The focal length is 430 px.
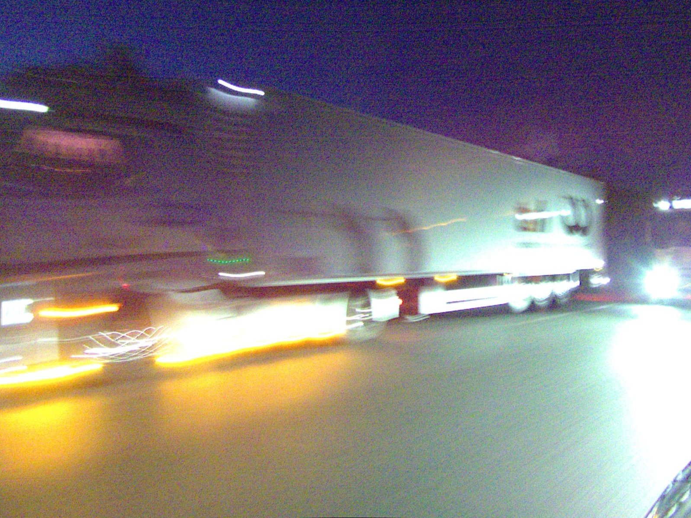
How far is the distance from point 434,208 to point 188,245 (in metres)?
5.06

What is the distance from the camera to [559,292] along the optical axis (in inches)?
499

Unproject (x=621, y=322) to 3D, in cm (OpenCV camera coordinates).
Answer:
(619, 137, 951)

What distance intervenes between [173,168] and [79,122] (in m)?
1.13

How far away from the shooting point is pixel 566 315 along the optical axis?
1080 cm

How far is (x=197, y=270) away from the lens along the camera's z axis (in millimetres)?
5774

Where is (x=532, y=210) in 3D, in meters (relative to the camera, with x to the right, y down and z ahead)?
(4.99, -1.25, 11.30)

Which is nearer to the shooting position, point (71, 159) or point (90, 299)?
point (90, 299)

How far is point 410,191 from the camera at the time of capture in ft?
27.3

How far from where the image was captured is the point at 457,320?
10.1m

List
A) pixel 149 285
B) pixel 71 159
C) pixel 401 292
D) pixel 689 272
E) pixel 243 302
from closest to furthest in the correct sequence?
pixel 149 285 → pixel 243 302 → pixel 71 159 → pixel 401 292 → pixel 689 272

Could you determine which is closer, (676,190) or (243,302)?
(243,302)

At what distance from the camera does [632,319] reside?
10158 millimetres

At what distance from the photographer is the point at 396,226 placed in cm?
807

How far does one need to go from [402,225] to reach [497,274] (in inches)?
173

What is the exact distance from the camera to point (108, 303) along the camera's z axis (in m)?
5.13

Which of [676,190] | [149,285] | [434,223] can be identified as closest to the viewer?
[149,285]

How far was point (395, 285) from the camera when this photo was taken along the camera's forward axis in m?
9.83

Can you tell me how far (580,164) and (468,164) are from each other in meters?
45.8

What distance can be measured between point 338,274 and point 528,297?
22.1ft

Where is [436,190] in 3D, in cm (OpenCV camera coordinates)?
(189, -137, 882)

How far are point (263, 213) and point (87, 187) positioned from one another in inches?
93.6

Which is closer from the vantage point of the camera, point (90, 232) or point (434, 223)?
point (90, 232)
